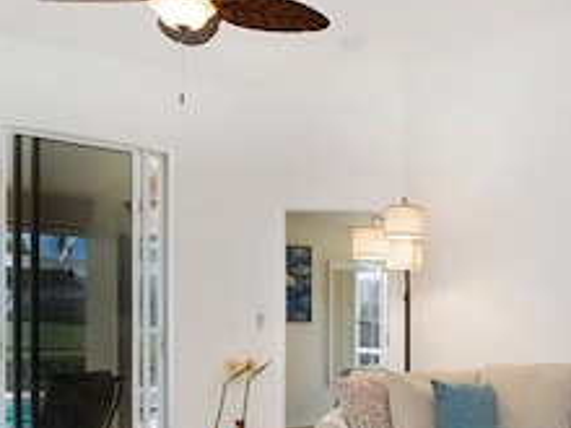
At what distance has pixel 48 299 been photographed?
5.82 m

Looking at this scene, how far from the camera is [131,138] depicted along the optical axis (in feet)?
20.2

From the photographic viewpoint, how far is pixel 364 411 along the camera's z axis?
4450 mm

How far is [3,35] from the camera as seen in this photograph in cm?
575

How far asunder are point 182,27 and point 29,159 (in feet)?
9.47

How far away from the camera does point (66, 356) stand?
5.86 meters

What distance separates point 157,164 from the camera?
6290 mm

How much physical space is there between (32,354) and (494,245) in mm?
3146

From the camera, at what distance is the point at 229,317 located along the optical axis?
6.24 meters

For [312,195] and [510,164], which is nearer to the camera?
[510,164]

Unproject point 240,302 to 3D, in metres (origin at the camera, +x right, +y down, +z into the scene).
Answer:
(-0.31, 0.69, 6.29)

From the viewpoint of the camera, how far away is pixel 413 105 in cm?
621

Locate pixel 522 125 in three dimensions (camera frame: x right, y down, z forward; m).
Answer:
(1.61, -0.62, 5.29)

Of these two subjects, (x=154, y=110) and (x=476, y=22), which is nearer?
(x=476, y=22)

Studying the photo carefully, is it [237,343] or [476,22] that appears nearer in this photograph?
[476,22]

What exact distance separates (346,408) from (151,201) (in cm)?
247

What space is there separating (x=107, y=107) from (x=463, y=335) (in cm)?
294

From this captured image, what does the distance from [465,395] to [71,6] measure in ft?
10.7

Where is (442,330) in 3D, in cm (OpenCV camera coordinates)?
(115, 86, 573)

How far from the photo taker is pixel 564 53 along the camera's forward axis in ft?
16.5

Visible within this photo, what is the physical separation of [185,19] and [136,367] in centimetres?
341
